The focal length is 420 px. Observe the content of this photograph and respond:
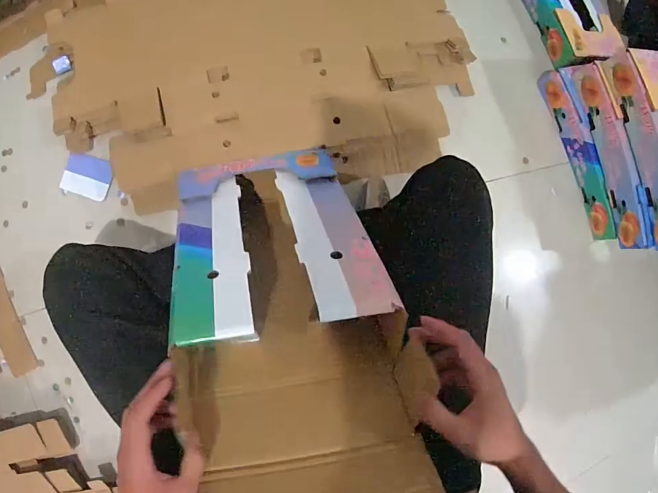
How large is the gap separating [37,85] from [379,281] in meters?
0.835

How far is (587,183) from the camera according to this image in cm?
84.3

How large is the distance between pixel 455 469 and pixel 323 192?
41.7cm

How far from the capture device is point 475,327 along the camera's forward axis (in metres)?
0.542

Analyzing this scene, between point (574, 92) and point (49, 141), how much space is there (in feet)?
3.752

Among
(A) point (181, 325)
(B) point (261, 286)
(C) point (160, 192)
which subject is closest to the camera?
(A) point (181, 325)

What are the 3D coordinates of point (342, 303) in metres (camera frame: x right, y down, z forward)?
(0.014, 0.058, 0.424)

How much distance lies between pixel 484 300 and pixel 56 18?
0.960 meters

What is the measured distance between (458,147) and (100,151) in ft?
2.347

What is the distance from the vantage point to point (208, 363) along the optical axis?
466 millimetres

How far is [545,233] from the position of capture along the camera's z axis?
85.4cm

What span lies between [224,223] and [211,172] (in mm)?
158

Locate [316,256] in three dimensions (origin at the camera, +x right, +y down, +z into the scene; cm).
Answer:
(-1.4, 1.2, 48.0)

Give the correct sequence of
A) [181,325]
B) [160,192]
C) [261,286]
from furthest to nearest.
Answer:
[160,192] → [261,286] → [181,325]

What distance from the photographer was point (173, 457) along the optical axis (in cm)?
32.1

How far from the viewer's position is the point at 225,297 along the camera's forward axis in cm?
42.9

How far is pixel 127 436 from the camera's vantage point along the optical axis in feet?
1.030

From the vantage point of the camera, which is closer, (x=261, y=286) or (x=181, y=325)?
(x=181, y=325)

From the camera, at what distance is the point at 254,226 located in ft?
2.199

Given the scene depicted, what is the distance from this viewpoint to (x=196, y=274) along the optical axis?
1.512ft

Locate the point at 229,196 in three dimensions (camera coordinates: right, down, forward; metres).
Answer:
(-0.144, -0.074, 0.594)

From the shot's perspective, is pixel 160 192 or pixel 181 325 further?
pixel 160 192
